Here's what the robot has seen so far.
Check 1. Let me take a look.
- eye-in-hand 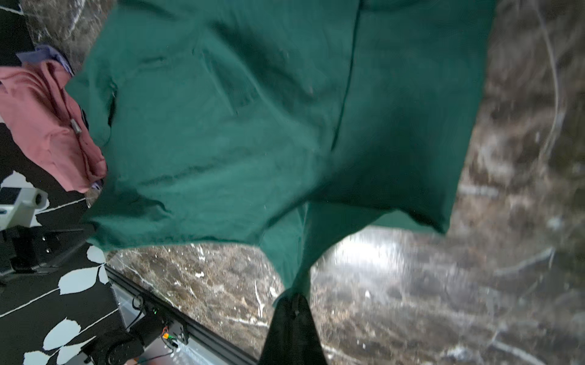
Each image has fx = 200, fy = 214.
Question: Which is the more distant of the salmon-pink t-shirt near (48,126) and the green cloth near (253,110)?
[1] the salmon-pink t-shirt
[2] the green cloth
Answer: 1

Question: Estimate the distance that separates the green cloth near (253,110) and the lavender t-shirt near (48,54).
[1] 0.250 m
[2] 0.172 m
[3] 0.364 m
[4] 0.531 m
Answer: 4

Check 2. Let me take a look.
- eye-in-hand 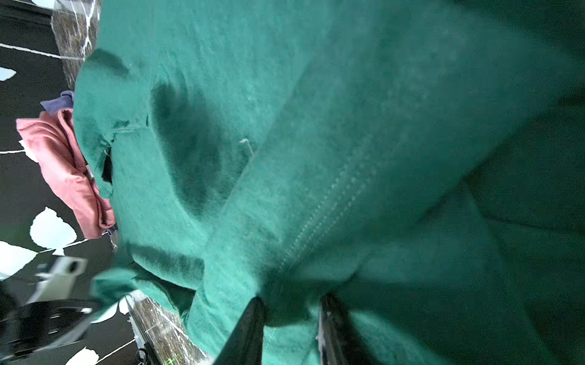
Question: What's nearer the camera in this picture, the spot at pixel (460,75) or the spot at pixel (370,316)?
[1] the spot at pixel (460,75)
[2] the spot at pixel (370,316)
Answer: 1

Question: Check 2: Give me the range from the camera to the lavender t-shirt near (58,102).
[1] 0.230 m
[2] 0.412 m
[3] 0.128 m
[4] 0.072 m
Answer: 2

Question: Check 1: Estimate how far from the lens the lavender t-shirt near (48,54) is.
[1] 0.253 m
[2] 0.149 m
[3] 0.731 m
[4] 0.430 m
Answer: 4

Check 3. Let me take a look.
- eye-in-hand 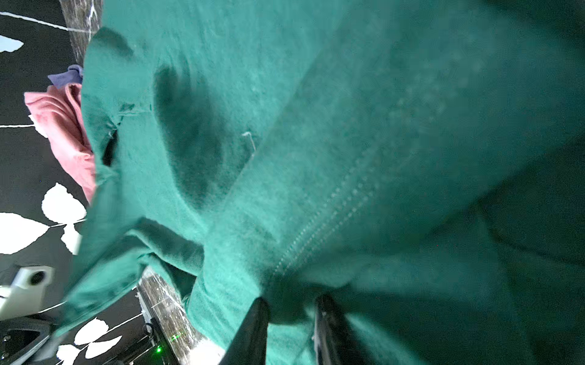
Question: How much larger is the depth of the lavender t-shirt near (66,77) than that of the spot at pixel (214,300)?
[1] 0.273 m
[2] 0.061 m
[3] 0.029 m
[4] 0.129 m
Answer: 1

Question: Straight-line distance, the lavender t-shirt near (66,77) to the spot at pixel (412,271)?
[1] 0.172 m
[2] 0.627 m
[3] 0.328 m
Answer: 2

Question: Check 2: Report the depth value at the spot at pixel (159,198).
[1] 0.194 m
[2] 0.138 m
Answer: 1

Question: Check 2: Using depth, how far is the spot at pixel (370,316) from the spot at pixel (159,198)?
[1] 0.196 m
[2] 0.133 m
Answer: 1

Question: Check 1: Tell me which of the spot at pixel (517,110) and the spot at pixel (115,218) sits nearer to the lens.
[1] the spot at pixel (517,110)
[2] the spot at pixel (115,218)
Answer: 1

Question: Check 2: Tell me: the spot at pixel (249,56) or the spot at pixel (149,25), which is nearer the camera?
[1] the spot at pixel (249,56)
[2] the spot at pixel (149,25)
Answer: 1

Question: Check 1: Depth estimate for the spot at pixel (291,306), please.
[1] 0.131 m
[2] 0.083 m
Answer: 2

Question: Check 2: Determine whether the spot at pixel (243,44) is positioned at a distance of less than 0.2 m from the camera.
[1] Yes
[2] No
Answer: 1

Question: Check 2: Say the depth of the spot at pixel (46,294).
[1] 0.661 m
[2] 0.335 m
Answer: 2

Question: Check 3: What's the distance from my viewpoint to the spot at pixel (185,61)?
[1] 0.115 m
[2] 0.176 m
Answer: 1

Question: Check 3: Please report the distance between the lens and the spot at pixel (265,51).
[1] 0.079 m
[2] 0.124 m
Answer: 1

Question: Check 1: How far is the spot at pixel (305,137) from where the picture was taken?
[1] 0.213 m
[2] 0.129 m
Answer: 1

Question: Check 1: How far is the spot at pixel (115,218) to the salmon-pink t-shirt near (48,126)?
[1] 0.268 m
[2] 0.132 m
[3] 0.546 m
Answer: 1

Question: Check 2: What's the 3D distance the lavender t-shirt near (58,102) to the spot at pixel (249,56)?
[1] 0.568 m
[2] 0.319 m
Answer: 1

